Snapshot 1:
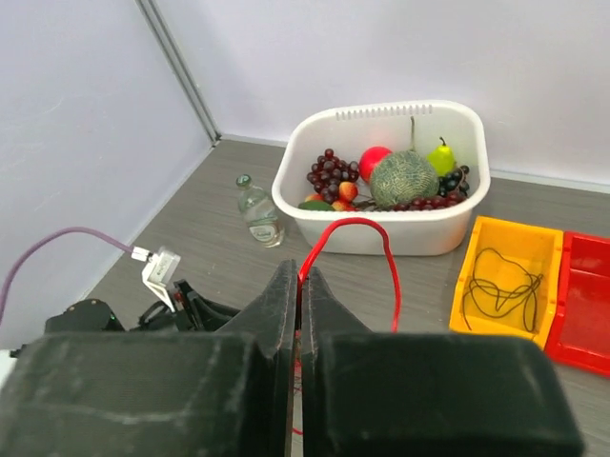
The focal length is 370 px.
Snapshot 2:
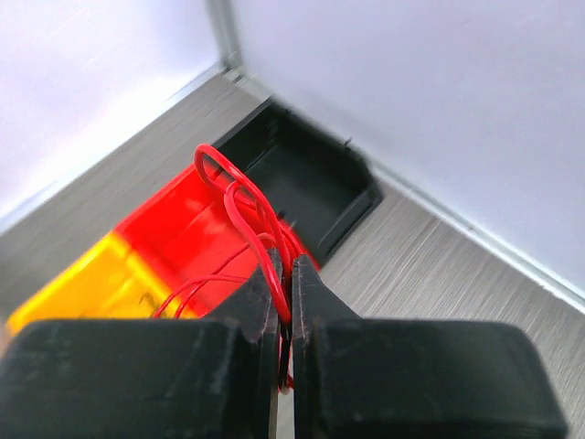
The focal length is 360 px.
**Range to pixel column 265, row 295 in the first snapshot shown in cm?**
10.8

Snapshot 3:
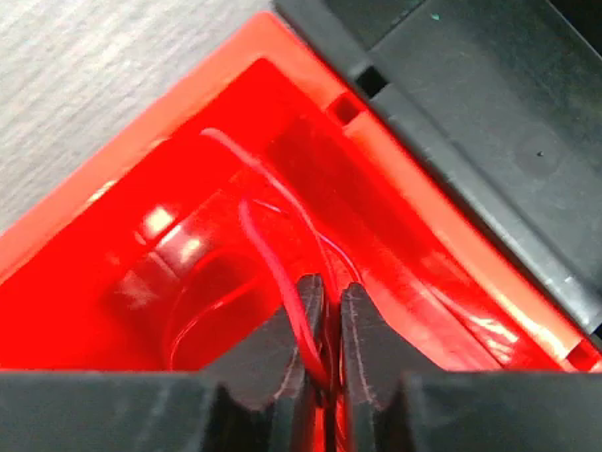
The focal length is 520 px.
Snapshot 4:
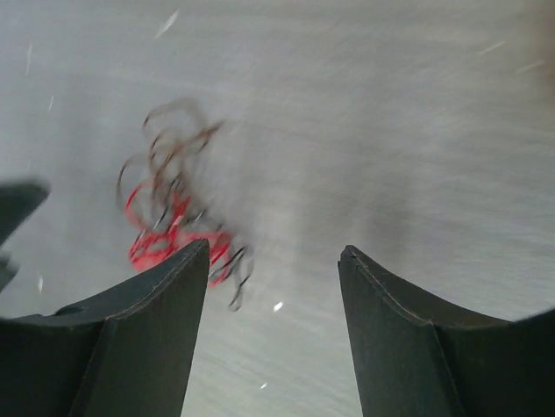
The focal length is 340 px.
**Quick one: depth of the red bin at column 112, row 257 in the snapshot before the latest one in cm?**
17.7

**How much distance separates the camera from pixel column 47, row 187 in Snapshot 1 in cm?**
73.4

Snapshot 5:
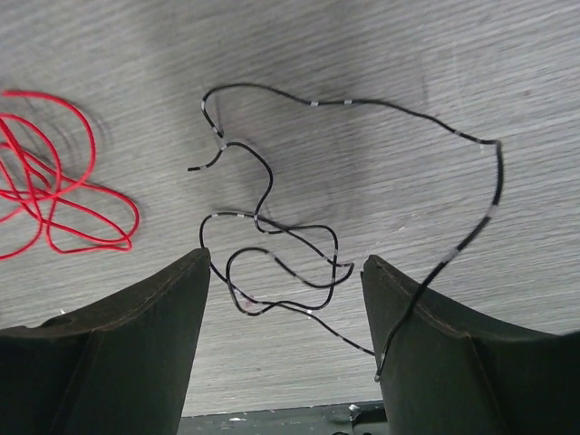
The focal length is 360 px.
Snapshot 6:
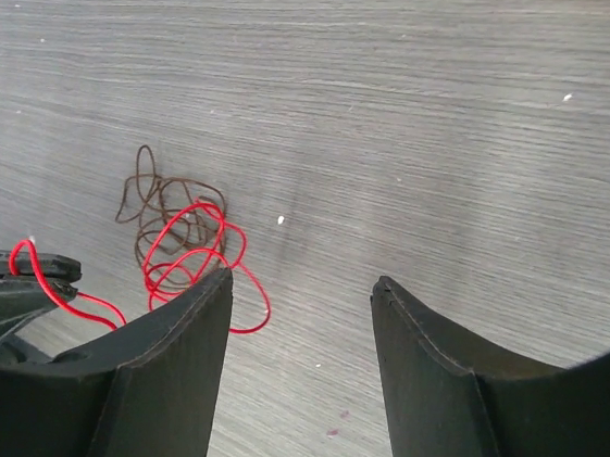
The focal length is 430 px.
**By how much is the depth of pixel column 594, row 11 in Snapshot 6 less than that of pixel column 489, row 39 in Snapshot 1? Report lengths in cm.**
38.3

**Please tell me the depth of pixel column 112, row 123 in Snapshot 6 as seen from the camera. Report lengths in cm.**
34.9

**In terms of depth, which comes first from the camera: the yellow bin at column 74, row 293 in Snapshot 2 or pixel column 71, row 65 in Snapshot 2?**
yellow bin at column 74, row 293 in Snapshot 2

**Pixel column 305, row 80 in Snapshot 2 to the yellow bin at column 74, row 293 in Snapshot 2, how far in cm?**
39.9

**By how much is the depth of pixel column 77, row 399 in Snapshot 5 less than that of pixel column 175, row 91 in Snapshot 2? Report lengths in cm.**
51.0

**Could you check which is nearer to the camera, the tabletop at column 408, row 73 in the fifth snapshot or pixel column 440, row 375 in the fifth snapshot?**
pixel column 440, row 375 in the fifth snapshot

